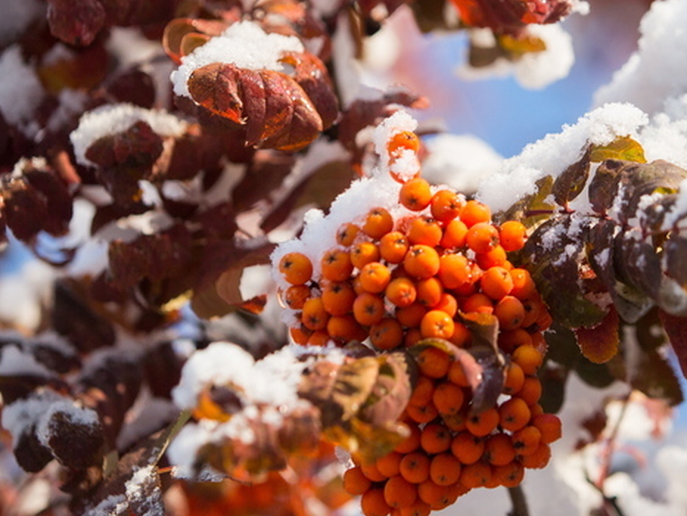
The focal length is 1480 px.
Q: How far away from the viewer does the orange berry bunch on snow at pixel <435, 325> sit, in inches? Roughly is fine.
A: The depth is 14 inches.
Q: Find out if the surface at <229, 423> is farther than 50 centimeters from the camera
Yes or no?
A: no
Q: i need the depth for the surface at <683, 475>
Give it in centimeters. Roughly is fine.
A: It's 54 centimeters away.
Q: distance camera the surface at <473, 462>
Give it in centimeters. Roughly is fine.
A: Close to 36 centimeters.
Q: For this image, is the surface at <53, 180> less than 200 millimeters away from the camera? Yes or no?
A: no
